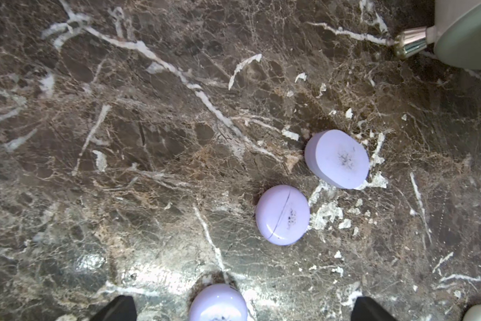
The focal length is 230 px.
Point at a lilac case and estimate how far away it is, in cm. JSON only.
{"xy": [283, 209], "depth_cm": 19.5}
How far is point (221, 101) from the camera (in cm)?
19.8
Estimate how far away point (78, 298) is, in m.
0.177
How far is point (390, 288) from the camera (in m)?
0.260
